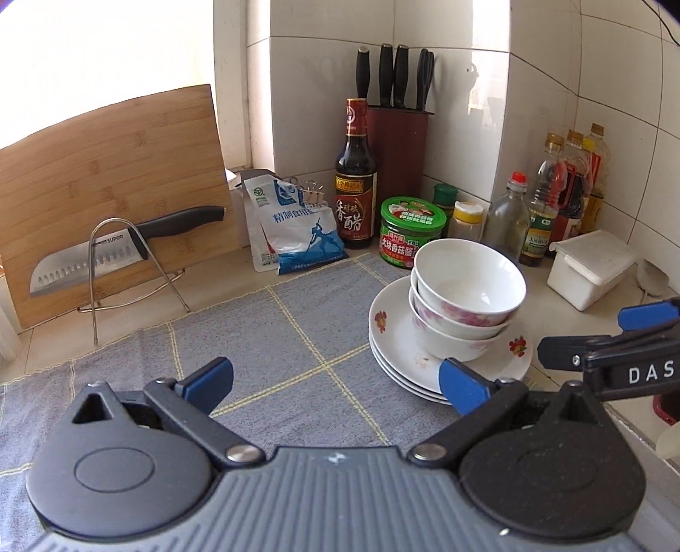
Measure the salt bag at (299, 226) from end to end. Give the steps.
True span ≈ 13.6 cm
Endpoints: (281, 180), (314, 265)
Span in the image = √((314 - 281)² + (265 - 180)²) = 91 px
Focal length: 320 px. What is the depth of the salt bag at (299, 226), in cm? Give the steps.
Depth = focal length · true span / span in the image = 320 · 13.6 / 91 = 47.8 cm
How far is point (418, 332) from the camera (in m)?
0.298
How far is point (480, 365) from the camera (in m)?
0.294
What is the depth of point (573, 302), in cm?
39.5
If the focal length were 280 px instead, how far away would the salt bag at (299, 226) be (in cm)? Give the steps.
Depth = focal length · true span / span in the image = 280 · 13.6 / 91 = 41.8 cm
